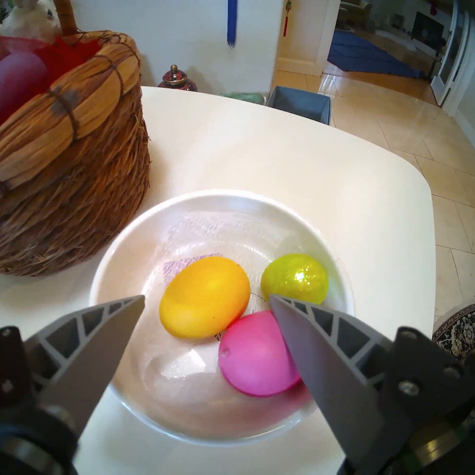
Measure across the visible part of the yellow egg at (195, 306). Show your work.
True size ≈ 5.2 cm
Edges: (167, 331), (240, 266)
Size in the image = √((240 - 167)² + (331 - 266)²) = 98 px
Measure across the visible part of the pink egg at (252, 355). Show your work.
True size ≈ 3.7 cm
Edges: (237, 320), (270, 395)
Size in the image = √((270 - 237)² + (395 - 320)²) = 82 px
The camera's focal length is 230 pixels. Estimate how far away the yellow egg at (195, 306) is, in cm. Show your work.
Distance = focal length · true size / size in the image = 230 · 5.2 / 98 = 12.2 cm
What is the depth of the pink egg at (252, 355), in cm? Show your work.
Distance = focal length · true size / size in the image = 230 · 3.7 / 82 = 10.4 cm
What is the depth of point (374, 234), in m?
0.195
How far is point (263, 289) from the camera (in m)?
0.139
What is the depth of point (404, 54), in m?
2.731
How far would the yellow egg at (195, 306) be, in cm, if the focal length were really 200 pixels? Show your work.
Distance = focal length · true size / size in the image = 200 · 5.2 / 98 = 10.6 cm
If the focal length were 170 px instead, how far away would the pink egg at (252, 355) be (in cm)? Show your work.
Distance = focal length · true size / size in the image = 170 · 3.7 / 82 = 7.7 cm
